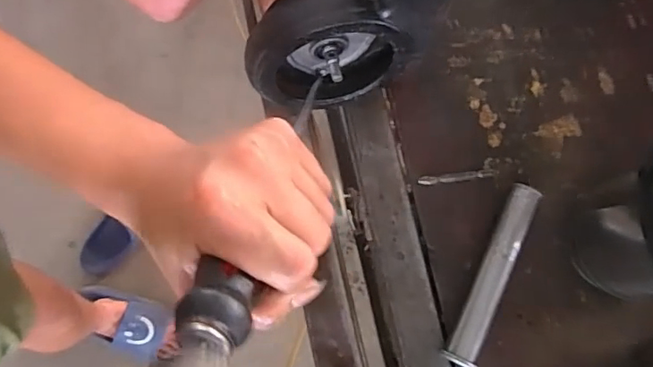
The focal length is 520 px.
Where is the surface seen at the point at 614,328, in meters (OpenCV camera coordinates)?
(0.219, 0.110, 0.385)

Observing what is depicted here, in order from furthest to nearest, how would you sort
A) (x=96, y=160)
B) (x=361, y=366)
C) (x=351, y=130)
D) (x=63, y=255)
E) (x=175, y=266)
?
(x=63, y=255)
(x=351, y=130)
(x=361, y=366)
(x=96, y=160)
(x=175, y=266)

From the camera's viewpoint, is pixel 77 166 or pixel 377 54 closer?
pixel 77 166

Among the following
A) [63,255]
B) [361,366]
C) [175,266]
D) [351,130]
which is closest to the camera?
[175,266]

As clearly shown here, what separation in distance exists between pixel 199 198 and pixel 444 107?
0.267m

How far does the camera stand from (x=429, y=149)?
0.414 meters

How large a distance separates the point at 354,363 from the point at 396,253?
87mm

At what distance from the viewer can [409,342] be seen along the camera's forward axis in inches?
15.45

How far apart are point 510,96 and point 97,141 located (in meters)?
0.313

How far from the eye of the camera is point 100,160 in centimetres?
26.0

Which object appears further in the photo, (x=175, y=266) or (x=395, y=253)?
(x=395, y=253)

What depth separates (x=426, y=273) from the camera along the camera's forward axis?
0.398 m

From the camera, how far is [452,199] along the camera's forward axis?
406 mm

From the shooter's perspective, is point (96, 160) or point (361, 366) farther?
point (361, 366)

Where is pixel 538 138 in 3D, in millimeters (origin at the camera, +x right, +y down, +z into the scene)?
(173, -37, 413)

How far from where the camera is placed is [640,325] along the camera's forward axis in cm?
38.2

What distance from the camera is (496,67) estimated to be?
1.393 feet

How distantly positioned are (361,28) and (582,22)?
0.225 metres

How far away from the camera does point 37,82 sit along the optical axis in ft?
0.873

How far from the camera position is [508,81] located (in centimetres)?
42.2

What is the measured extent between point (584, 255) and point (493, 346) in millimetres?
96

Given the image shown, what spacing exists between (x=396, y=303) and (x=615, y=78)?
0.259m

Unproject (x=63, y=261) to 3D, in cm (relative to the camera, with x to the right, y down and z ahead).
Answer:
(-63.5, 18.9, 128.3)
